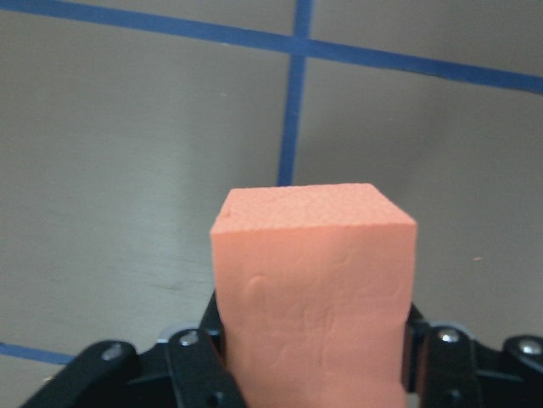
(1) What's the range from the camera to the spot at pixel x=316, y=94? Use centimetres. Return JSON.
Solution: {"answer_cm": 24.0}
(2) Depth reading at the spot at pixel x=284, y=368? Use centimetres. Return JSON.
Solution: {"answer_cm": 12.7}
(3) Say the depth of the spot at pixel x=71, y=358. Use centimetres. Return JSON.
Solution: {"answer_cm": 28.2}
